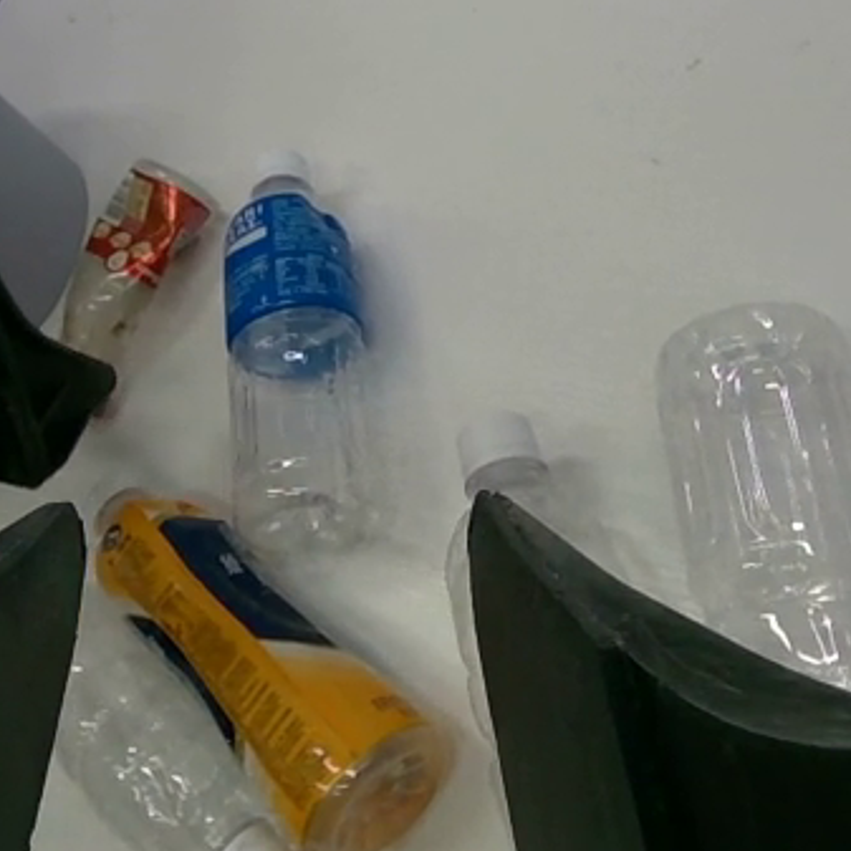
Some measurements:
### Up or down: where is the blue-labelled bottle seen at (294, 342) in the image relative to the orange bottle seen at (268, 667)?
up

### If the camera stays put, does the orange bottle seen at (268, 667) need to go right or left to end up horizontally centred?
right

